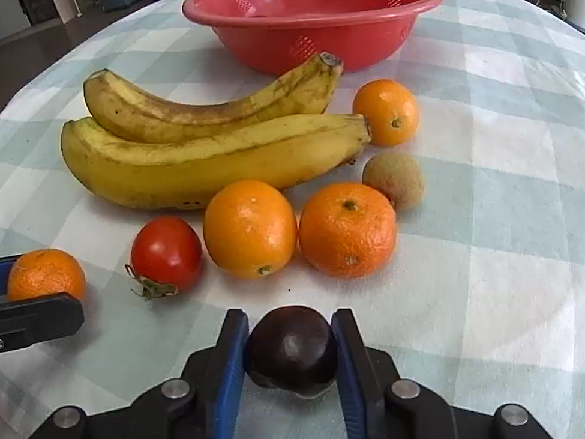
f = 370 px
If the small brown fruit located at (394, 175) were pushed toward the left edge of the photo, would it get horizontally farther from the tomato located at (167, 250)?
no
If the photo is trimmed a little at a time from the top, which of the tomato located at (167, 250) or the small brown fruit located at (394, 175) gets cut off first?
the small brown fruit
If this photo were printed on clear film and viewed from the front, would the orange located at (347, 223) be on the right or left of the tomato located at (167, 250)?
right
